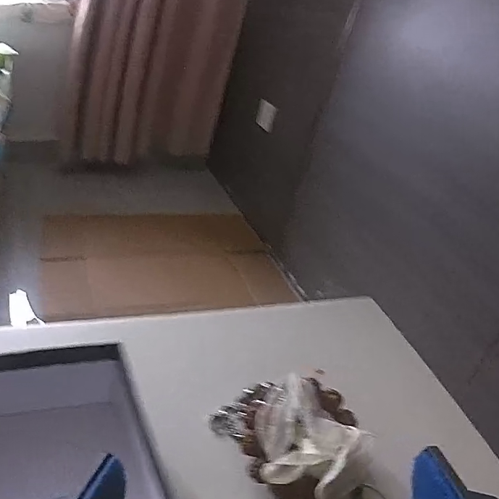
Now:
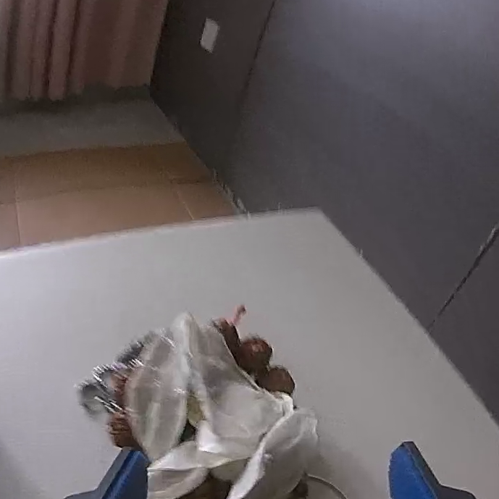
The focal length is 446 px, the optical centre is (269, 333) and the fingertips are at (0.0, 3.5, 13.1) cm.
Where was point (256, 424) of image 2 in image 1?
[337, 441]
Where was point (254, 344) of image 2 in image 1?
[331, 394]
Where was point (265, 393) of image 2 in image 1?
[339, 424]
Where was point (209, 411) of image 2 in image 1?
[311, 431]
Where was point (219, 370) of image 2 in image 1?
[312, 409]
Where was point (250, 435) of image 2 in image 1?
[333, 446]
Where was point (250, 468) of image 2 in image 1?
[333, 467]
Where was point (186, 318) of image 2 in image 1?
[296, 374]
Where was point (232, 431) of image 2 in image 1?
[323, 443]
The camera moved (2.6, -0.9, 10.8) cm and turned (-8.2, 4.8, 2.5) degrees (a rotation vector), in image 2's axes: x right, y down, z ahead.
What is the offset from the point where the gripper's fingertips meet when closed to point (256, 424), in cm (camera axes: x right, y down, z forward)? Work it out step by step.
In image 1: (337, 441)
Lens distortion: small
Corrected for the turn = (337, 441) rotated by (8.2, -4.8, -2.5) degrees = (301, 372)
Shift in y = 372 - 424 = -52 px
Pixels from centre = 372 - 333 = 39 px
Depth = (focal length * move down - pixels from centre * move ahead) / shift = (446 * (-0.9) - 39 * 10.8) / (-52) = (-401.4 - 421.2) / (-52) = -822.6 / (-52) = 15.8 cm
Right of the camera = (x - centre x) * depth / focal length = (256 - 269) * 15.8 / 446 = -0.5 cm
Down from the camera = (y - centre y) * depth / focal length = (424 - 333) * 15.8 / 446 = 3.2 cm
Offset = (right, down, depth) - fingertips = (-0.5, 3.2, 15.8) - (0.0, 3.5, 13.1) = (-0.5, -0.3, 2.7) cm
Between the fingers? no
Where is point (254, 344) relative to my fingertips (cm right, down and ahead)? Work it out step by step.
In image 1: (331, 394)
Lens distortion: small
Corrected for the turn = (331, 394) rotated by (8.2, -4.8, -2.5) degrees = (294, 328)
Shift in x = 294 - 254 = 40 px
Pixels from centre = 294 - 269 = 25 px
Depth = (focal length * move right - pixels from centre * move ahead) / shift = (446 * 2.6 - 25 * 10.8) / 40 = (1159.6 - 270) / 40 = 889.6 / 40 = 22.2 cm
Right of the camera = (x - centre x) * depth / focal length = (254 - 269) * 22.2 / 446 = -0.7 cm
Down from the camera = (y - centre y) * depth / focal length = (344 - 333) * 22.2 / 446 = 0.5 cm
Offset = (right, down, depth) - fingertips = (-0.7, 0.5, 22.2) - (0.0, 3.5, 13.1) = (-0.7, -3.0, 9.1) cm
Between the fingers? no
